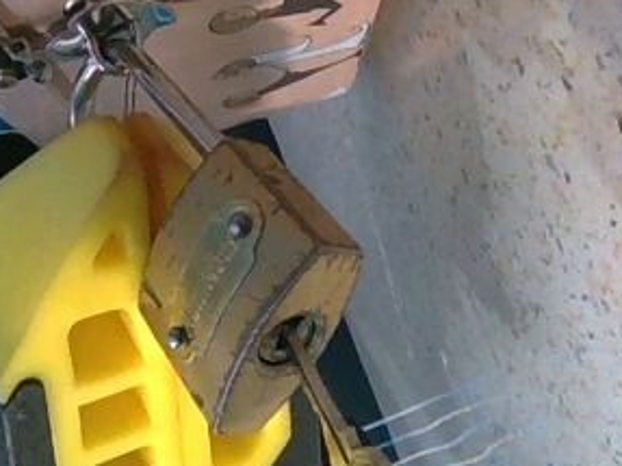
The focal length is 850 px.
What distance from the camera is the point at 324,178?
467mm

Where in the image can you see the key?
[330, 404]

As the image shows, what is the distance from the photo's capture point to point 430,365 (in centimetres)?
35.2

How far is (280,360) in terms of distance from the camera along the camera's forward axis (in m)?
0.11

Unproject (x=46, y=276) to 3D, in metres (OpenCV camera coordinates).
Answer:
(-0.035, 0.006, 0.117)

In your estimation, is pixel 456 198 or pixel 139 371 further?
pixel 456 198

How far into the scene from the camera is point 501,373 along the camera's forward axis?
0.24 meters

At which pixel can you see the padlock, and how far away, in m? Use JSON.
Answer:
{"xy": [248, 280], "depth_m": 0.110}

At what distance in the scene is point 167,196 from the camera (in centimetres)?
12.2

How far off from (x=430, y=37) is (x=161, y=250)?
9.7 cm

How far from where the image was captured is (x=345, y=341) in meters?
0.71

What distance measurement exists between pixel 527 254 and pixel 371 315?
30.8 centimetres

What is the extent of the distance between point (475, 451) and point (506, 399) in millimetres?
86

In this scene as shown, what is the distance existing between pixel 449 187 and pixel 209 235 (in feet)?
0.39

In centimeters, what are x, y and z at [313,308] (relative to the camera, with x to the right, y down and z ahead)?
(0.0, 1.0, 11.2)

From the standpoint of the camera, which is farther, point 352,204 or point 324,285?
point 352,204

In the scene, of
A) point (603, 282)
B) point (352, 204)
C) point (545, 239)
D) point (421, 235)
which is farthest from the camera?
point (352, 204)

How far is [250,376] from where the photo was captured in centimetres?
11.3

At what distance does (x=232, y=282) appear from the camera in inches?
4.38
